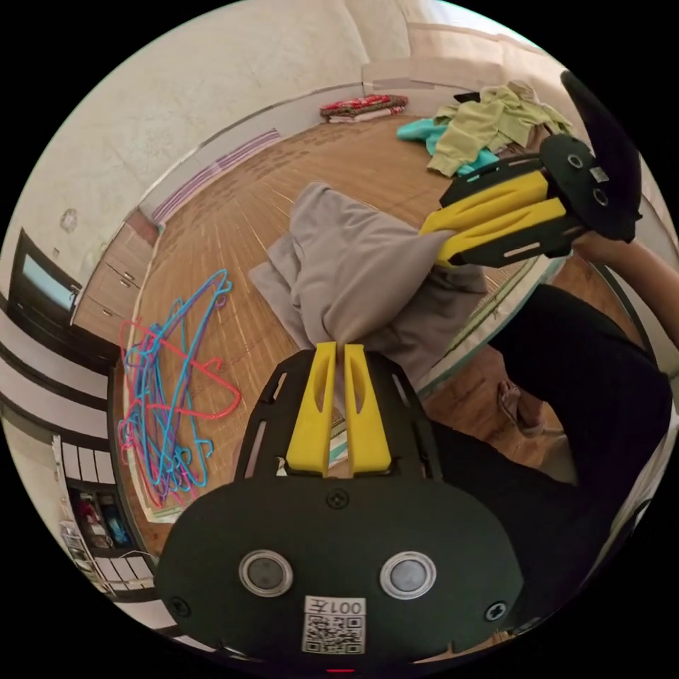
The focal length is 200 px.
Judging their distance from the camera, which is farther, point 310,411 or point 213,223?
point 213,223

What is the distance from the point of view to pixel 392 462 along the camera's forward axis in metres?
0.063

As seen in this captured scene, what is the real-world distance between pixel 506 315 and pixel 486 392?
603 millimetres

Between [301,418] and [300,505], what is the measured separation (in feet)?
0.118

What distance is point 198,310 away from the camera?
1.282 feet

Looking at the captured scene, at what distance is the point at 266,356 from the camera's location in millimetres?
288

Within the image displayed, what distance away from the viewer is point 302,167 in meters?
0.601

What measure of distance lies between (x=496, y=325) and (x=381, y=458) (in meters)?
0.251

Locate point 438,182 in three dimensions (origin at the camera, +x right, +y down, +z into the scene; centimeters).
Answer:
(24.0, -40.6, 36.6)

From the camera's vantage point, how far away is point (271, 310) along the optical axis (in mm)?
317

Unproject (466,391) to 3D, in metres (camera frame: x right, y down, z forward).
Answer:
(0.481, 0.182, 0.679)

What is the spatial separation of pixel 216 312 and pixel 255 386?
0.208m

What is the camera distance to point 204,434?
0.874ft

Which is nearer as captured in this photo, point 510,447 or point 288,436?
point 288,436

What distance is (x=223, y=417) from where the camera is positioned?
27.0 centimetres

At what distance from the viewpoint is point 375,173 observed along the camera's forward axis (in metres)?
0.439

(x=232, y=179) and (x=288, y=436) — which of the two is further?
(x=232, y=179)

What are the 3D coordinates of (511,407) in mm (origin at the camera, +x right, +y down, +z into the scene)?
(610, 229, 545)

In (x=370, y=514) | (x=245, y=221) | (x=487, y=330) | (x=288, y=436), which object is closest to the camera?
(x=370, y=514)

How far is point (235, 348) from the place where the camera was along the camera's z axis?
12.29 inches

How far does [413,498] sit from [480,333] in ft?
0.788

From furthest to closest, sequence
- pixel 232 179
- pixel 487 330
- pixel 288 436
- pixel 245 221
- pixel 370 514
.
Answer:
1. pixel 232 179
2. pixel 245 221
3. pixel 487 330
4. pixel 288 436
5. pixel 370 514

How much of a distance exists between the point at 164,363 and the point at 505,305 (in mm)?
682
